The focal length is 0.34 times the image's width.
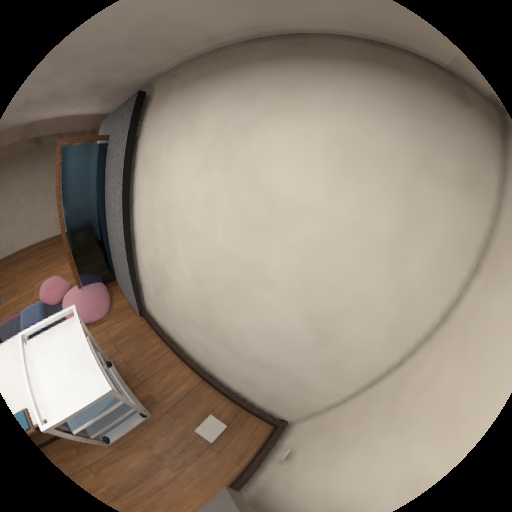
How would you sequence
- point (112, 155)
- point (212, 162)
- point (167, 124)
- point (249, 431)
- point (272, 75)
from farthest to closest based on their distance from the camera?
point (112, 155), point (249, 431), point (167, 124), point (212, 162), point (272, 75)

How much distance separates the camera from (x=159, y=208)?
3.468 feet

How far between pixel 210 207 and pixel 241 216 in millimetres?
188

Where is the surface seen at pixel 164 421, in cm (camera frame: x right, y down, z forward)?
(-85.7, 154.9, 94.4)

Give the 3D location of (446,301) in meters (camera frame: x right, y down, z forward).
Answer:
(0.713, 0.170, 0.355)

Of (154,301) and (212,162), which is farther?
(154,301)

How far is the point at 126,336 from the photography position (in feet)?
5.19

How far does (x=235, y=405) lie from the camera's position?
131.8 centimetres

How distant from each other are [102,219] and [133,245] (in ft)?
2.71

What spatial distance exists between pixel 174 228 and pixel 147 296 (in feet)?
4.02

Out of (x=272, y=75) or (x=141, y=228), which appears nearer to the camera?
(x=272, y=75)

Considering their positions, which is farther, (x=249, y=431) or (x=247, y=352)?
(x=249, y=431)

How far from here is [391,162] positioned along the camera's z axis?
372mm

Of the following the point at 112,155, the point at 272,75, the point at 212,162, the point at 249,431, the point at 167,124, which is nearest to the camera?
the point at 272,75

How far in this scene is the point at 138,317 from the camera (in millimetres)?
1888

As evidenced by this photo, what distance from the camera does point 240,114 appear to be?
570mm

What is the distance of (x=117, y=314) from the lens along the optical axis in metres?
1.78

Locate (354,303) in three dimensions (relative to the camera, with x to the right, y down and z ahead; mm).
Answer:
(374, 180, 576)

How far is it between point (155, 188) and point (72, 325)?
1225mm

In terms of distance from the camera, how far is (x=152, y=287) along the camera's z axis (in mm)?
1537

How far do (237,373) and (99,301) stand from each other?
2.09m

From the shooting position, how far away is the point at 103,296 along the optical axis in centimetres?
177.6

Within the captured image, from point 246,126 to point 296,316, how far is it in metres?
0.84
